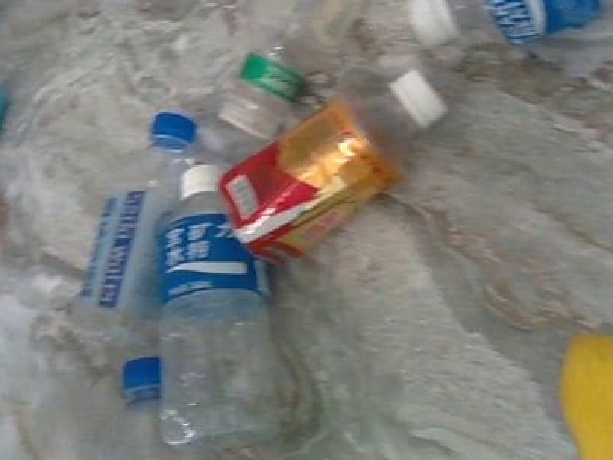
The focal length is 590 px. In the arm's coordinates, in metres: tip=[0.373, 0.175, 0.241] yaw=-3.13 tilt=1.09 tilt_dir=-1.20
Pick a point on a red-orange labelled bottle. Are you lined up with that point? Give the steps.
Red-orange labelled bottle: at (299, 179)
Spot straight below the gripper: (565, 441)
Offset right in the picture ≈ -0.090 m
Offset up in the picture ≈ 0.129 m
Picture right, in the arm's axes = (cos(yaw), sin(yaw)) = (cos(-3.13), sin(-3.13)) = (-1.000, -0.012)
Picture up, in the arm's axes = (-sin(yaw), cos(yaw)) = (0.012, -1.000)
Move = offset right * picture right + offset up * picture up = -0.090 * (-1.000, -0.012) + 0.129 * (0.012, -1.000) = (0.092, -0.128) m
Goal = tip + move = (0.373, 0.175) + (0.092, -0.128) = (0.465, 0.047) m
Distance to move = sqrt(0.092^2 + (-0.128)^2) = 0.158 m
Lined up (within 0.02 m)? 0.158 >= 0.02, so no
